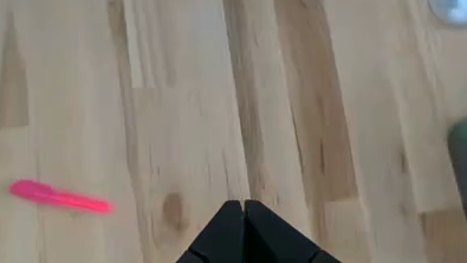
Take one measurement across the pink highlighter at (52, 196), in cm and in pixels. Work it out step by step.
Physical size: about 9.0 cm
Edge pixels: (12, 185), (111, 212)
Size in pixels = sqrt((111 - 12)^2 + (212 - 185)^2) = 103 px
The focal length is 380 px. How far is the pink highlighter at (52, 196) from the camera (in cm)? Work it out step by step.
Depth = focal length * physical size / size in pixels = 380 * 9.0 / 103 = 33.2 cm
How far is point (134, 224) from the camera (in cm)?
31.9
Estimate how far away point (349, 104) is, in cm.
32.1
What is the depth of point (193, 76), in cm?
33.1
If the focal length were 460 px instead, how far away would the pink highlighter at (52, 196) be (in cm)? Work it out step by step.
Depth = focal length * physical size / size in pixels = 460 * 9.0 / 103 = 40.2 cm
